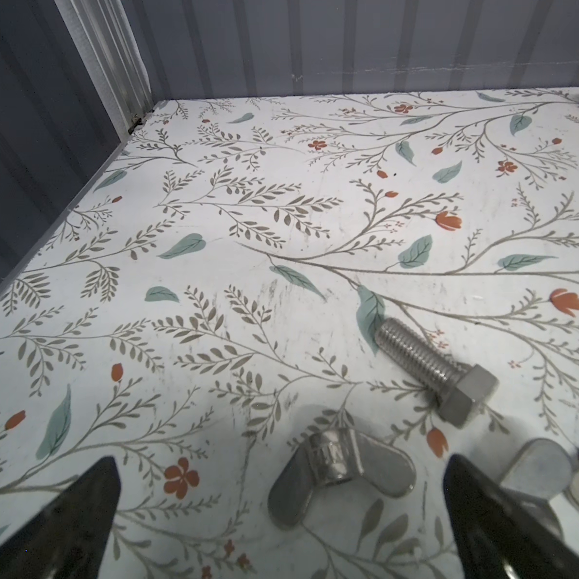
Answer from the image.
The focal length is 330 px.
(1) From the camera's view, to catch the silver screw at pixel column 435, row 372 before it topples sideways into the silver winged nut at pixel column 340, row 469, put the support on its left or right side?
1) left
2) right
Solution: 1
(2) If the picture were reflected across its vertical centre line, is the silver winged nut at pixel column 340, row 469 then to the right or left of the silver screw at pixel column 435, row 372?
1) right
2) left
Solution: 1
